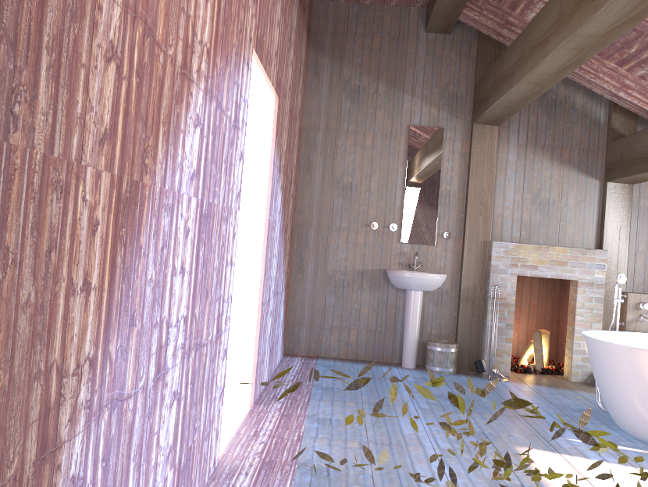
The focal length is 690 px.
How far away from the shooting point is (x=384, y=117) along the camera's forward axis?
277 inches

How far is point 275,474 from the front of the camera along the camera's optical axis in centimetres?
347

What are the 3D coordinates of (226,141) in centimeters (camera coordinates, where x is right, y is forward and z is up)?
(-43, 308, 45)

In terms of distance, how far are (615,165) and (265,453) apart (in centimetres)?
468

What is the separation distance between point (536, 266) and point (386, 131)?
2007mm

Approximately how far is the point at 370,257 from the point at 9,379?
590 cm

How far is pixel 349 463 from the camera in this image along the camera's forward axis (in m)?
3.72

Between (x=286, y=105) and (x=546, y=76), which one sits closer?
(x=546, y=76)

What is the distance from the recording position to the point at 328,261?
23.1 ft

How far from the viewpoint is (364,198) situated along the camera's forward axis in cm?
704

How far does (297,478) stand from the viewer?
11.2 ft

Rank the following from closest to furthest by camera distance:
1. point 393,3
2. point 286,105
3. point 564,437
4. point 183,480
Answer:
point 183,480, point 564,437, point 286,105, point 393,3

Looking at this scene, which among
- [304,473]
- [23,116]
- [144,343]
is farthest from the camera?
[304,473]

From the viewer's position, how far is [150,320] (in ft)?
6.93

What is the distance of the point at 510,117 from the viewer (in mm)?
7006

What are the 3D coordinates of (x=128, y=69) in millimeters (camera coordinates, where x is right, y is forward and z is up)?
(-490, 1720, 434)

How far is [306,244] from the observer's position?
706 cm

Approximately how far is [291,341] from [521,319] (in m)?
2.87

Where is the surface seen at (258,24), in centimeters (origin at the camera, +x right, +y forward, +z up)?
(-35, 370, 118)

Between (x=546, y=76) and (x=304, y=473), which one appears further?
(x=546, y=76)

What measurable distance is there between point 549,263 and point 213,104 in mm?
4897

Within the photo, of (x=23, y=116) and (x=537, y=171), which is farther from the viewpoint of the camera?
(x=537, y=171)

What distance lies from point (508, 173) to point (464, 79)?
3.48 feet
